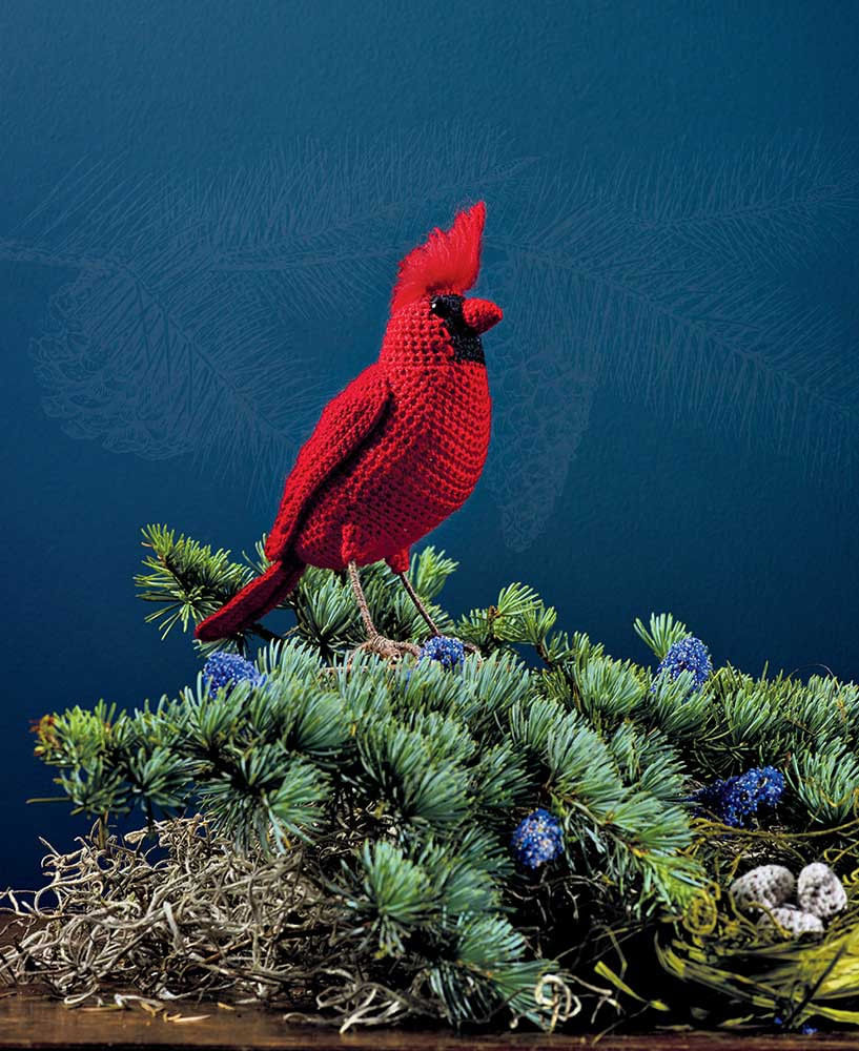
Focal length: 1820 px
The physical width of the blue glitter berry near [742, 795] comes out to 2.0 centimetres.
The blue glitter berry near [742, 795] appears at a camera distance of 70.9 centimetres.
